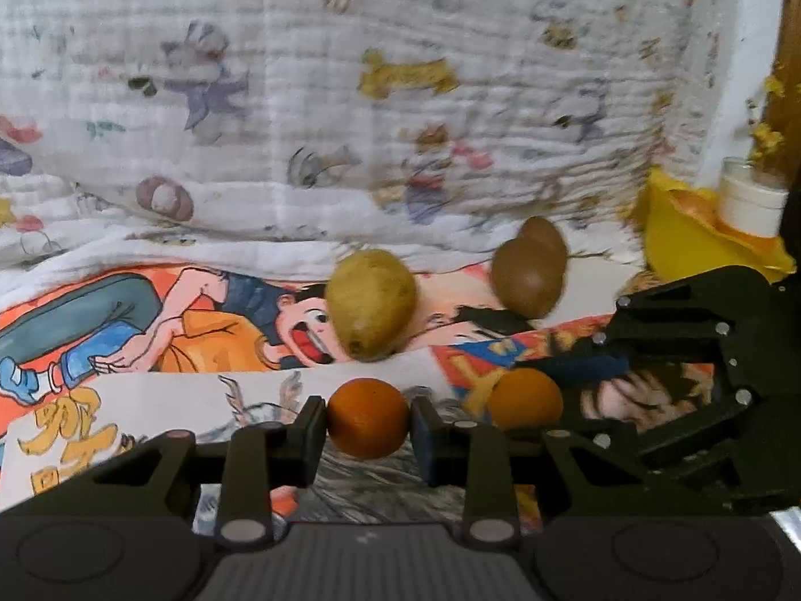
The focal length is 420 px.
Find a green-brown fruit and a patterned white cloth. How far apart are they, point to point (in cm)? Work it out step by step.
Green-brown fruit: at (371, 291), depth: about 23.7 cm
Patterned white cloth: at (266, 92), depth: about 21.9 cm
Difference across the image: about 13.1 cm
Depth difference = 23.7 - 21.9 = 1.8 cm
Total distance = sqrt(difference across the image^2 + depth difference^2) = sqrt(13.1^2 + 1.8^2) = 13.2 cm
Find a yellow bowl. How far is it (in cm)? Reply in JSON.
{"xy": [685, 239], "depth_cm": 33.0}
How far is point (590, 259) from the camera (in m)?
0.406
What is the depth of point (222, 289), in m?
0.263
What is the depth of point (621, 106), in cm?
31.7
